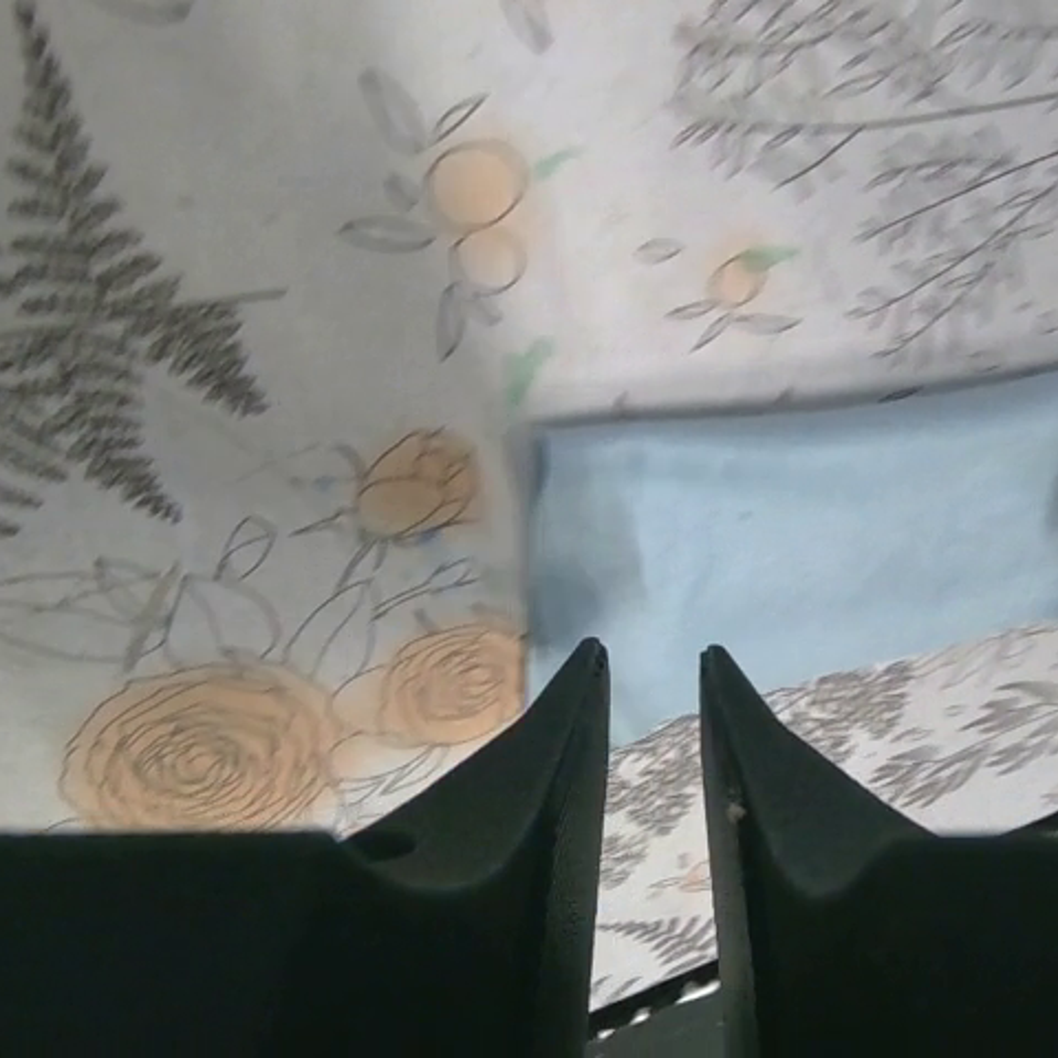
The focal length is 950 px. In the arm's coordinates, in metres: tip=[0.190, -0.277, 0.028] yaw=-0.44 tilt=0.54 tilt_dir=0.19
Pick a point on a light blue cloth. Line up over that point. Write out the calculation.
Light blue cloth: pixel (838, 538)
Where the gripper would land: (607, 591)
Offset right in the picture ≈ 0.047 m
Offset up in the picture ≈ -0.001 m
Picture right, in the arm's axes = (cos(yaw), sin(yaw)) = (cos(-0.44), sin(-0.44)) = (0.905, -0.426)
Picture up, in the arm's axes = (-sin(yaw), cos(yaw)) = (0.426, 0.905)
Move = offset right × picture right + offset up × picture up = 0.047 × (0.905, -0.426) + (-0.001) × (0.426, 0.905) = (0.042, -0.021) m
Target = tip + move = (0.190, -0.277) + (0.042, -0.021) = (0.232, -0.298) m
Distance to move = √(0.042² + (-0.021)²) = 0.047 m
Already lined up (within 0.02 m)? 0.047 ≥ 0.02, so no
